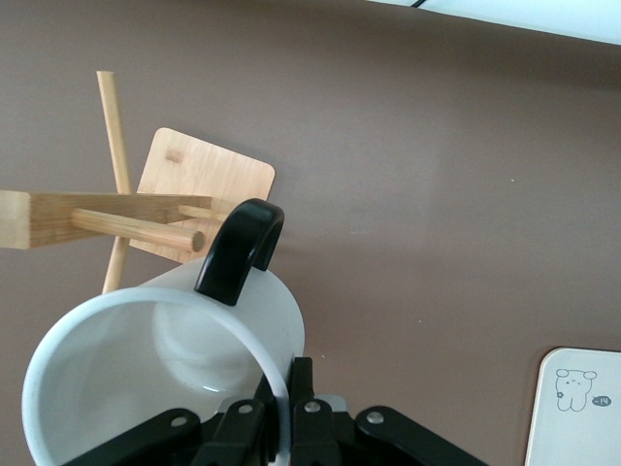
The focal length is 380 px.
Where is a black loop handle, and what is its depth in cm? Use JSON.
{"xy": [246, 238], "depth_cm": 13.8}
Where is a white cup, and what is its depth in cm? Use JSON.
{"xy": [146, 349], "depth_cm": 18.9}
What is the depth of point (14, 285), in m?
0.499
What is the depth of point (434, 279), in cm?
51.6
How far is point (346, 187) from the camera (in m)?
0.500
